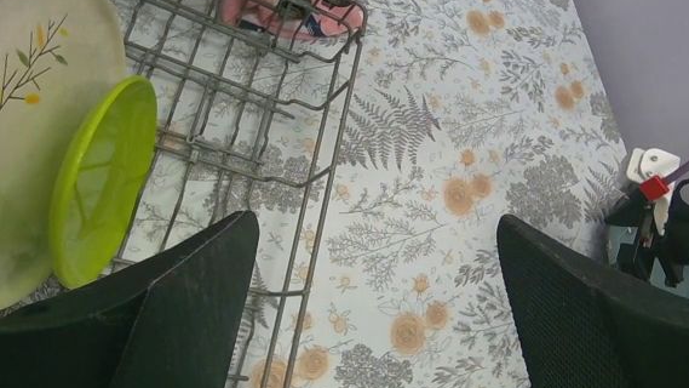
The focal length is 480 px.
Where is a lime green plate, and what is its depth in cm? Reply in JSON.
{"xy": [105, 166], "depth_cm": 37.2}
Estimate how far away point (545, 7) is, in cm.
76.6
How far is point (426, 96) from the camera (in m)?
0.591
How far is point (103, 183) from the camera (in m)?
0.372
